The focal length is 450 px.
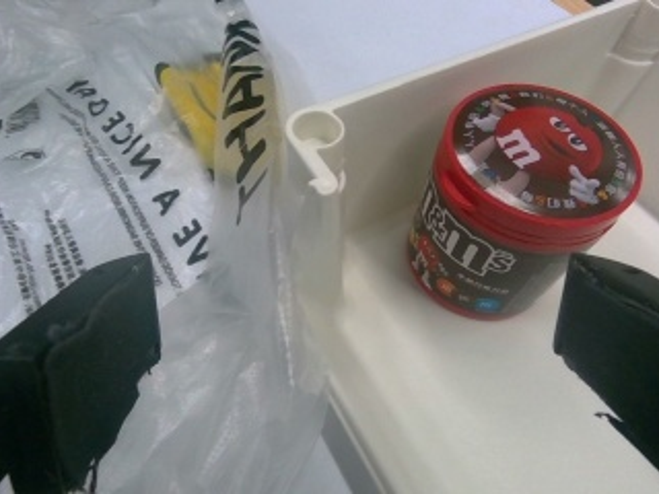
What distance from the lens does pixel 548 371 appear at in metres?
0.185

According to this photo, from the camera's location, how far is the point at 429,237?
0.176m

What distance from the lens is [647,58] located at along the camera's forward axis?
0.208 meters

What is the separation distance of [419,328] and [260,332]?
0.082 metres

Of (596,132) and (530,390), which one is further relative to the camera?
(530,390)

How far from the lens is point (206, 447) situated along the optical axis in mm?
122

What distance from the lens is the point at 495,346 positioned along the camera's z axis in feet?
0.619

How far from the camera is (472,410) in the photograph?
17.5 cm

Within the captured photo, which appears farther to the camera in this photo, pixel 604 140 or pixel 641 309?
pixel 604 140

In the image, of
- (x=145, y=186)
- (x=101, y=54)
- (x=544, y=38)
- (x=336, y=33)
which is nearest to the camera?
(x=544, y=38)

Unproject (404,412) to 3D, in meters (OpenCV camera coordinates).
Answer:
(0.029, 0.064, 0.172)

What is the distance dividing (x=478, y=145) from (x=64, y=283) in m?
0.179

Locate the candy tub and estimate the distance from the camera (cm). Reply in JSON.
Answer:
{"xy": [519, 200], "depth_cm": 13.7}

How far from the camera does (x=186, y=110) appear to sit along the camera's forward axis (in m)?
0.241

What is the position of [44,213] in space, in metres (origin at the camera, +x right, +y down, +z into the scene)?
(-0.137, -0.016, 0.210)

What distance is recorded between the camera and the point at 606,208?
0.137 m

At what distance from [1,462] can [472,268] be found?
0.475 feet

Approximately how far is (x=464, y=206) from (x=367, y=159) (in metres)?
0.047
